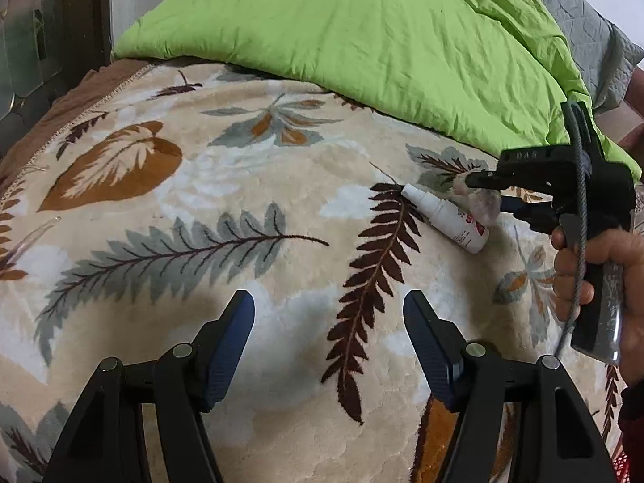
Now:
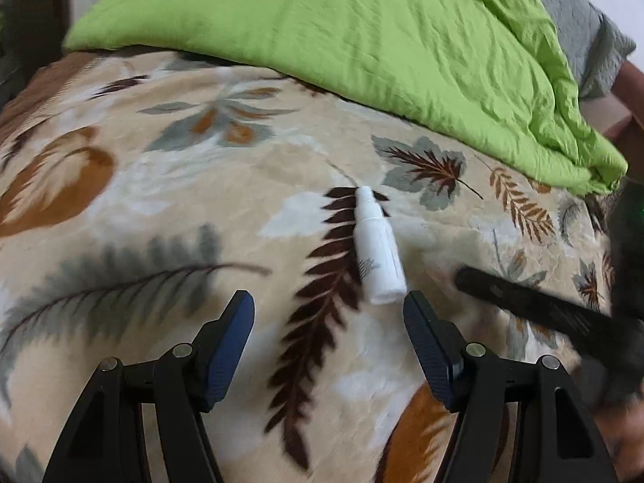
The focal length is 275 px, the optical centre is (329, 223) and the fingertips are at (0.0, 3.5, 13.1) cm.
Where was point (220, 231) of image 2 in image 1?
[285, 210]
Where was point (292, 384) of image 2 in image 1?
[347, 339]
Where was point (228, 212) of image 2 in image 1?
[291, 196]
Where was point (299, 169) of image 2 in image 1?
[348, 166]
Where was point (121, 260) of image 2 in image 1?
[193, 230]
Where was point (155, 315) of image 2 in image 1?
[225, 275]
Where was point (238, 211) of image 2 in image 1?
[300, 196]
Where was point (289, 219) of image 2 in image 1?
[343, 204]
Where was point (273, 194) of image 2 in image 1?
[329, 184]
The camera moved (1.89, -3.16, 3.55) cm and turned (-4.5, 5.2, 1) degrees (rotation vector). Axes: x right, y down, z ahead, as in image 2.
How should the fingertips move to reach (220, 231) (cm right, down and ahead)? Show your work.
Same point in image 1: (285, 210)
Lens distortion: small
With the camera's turn undone = (285, 210) rotated by (4.5, -5.2, -1) degrees = (258, 189)
Parallax in y = 189 - 231 = -42 px
Pixels from centre = 189 - 223 = -34 px
Depth = (focal length × move down - pixels from centre × move ahead) / parallax = (275 × (-3.16) - (-34) × 3.55) / (-42) = (-869 - (-120.7)) / (-42) = -748.3 / (-42) = 17.8 cm
Right of the camera ≈ -7.5 cm
Down from the camera ≈ 0.6 cm
Offset = (right, down, depth) - fingertips = (-7.5, 0.6, 17.8) - (0.0, 3.5, 13.1) = (-7.5, -2.9, 4.7) cm
Between the fingers? no
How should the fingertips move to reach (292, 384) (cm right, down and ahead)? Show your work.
Same point in image 1: (347, 339)
Lens distortion: too large to triangulate
Depth by eye ≈ 13.8 cm
Right of the camera ≈ -2.2 cm
Down from the camera ≈ 9.3 cm
Offset = (right, down, depth) - fingertips = (-2.2, 9.3, 13.8) - (0.0, 3.5, 13.1) = (-2.2, 5.8, 0.7) cm
Between the fingers? no
